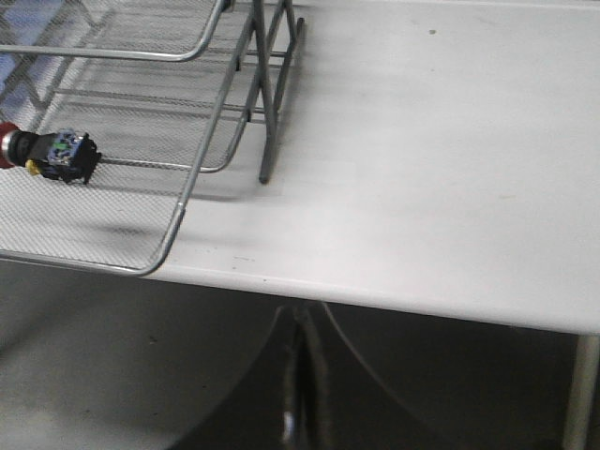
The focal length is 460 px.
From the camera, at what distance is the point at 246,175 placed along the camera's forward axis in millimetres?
496

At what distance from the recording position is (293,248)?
0.442m

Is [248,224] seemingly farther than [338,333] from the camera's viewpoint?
Yes

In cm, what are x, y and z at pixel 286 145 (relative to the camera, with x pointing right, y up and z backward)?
(-1.2, 7.7, -51.6)

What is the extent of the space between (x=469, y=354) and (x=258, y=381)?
3.740ft

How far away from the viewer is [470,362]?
108.7 centimetres

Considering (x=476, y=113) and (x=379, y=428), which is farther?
(x=476, y=113)

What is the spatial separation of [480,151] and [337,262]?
0.202 m

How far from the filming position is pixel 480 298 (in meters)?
0.402

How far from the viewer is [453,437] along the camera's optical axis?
1003 mm

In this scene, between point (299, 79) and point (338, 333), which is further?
point (299, 79)

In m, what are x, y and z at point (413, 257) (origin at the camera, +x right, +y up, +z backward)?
(0.108, -0.040, -0.428)

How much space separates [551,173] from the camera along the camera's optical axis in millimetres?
470

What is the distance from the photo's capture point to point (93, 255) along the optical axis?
0.454 m

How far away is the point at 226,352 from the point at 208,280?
2.624ft

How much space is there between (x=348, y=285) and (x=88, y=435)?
0.980m

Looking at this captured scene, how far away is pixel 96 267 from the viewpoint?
1.165 ft
